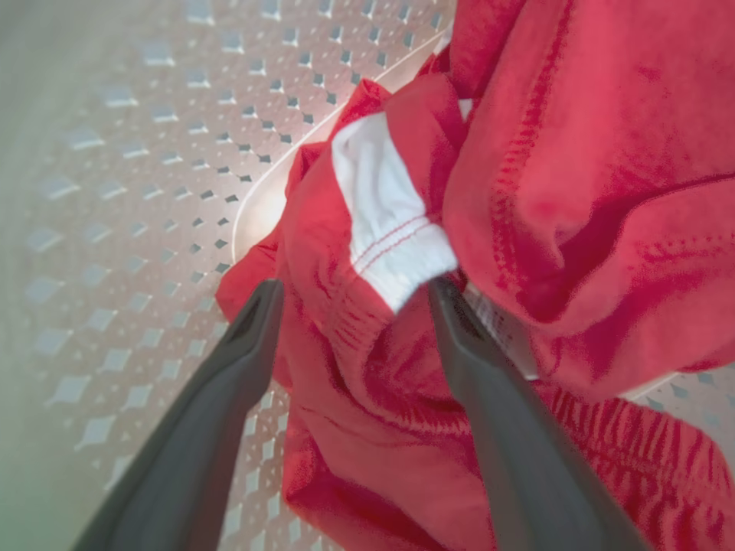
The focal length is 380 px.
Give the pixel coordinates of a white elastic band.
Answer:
[387, 222]

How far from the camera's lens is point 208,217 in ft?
0.588

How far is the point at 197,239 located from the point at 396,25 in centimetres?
13.7

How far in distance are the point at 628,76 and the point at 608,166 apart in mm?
21

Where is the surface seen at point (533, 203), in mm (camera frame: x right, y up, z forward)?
(38, 16, 85)

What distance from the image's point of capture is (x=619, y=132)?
0.290 feet

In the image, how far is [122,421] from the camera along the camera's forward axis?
13.3 centimetres

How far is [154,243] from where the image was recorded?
163 millimetres

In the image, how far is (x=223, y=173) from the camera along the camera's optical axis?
0.558ft

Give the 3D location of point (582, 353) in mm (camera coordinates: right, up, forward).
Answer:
(59, -21, 102)

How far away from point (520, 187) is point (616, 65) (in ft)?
0.124

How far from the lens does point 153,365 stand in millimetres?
158

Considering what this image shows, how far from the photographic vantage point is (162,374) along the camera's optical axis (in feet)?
0.526

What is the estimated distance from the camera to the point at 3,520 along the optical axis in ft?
0.310
